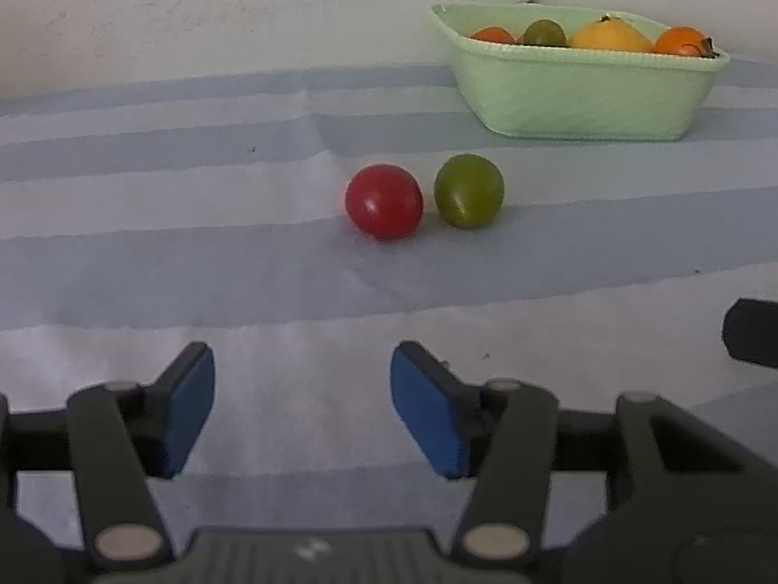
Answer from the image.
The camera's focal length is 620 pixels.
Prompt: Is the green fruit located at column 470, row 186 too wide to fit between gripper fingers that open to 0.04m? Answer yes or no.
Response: no

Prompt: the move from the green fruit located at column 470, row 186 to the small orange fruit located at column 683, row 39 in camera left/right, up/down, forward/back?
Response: 0.142m to the right / 0.085m up / 0.052m forward

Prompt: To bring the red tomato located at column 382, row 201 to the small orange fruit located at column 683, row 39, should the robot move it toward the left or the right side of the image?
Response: right

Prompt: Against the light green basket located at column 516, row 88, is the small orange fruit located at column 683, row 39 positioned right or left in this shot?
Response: right

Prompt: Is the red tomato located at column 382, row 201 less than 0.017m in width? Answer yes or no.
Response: no

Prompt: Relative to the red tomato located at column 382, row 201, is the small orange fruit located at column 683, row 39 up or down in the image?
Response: up

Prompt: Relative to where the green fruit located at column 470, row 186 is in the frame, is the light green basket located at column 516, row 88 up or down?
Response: up

